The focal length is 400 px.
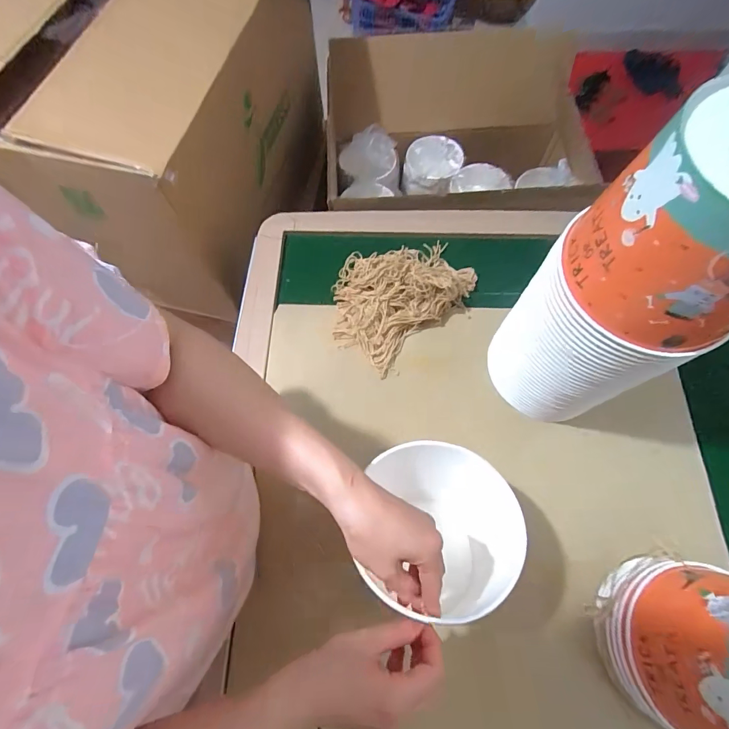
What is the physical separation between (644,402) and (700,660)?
12.86 inches

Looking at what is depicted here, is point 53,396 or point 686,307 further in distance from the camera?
point 686,307

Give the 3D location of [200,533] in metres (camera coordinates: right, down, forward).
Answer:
(-0.141, 0.146, 0.345)

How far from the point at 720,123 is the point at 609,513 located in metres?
0.457

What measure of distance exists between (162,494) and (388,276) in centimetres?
42.2

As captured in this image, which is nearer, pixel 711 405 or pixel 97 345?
pixel 97 345

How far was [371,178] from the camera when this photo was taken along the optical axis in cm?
114.7

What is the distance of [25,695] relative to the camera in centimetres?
19.3

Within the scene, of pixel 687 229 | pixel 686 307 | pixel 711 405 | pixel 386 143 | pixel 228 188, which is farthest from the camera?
pixel 386 143

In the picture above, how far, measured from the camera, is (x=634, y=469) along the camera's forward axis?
21.13 inches

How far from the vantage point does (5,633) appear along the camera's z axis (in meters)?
0.189

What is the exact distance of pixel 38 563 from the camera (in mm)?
205

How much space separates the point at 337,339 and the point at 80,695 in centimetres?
46.1

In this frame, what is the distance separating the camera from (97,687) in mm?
228

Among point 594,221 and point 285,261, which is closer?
point 594,221

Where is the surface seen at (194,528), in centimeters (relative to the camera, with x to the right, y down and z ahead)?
(-14.1, 13.7, 33.3)

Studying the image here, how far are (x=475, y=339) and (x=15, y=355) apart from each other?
0.542 metres

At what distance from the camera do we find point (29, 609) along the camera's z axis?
0.200 m

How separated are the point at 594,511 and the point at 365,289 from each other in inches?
17.36

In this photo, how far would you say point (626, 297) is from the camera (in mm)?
307

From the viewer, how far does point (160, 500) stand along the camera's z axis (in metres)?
0.282

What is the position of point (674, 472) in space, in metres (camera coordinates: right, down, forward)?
(0.402, 0.141, 0.522)

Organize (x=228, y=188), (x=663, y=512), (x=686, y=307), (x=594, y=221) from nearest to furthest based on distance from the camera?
(x=686, y=307)
(x=594, y=221)
(x=663, y=512)
(x=228, y=188)
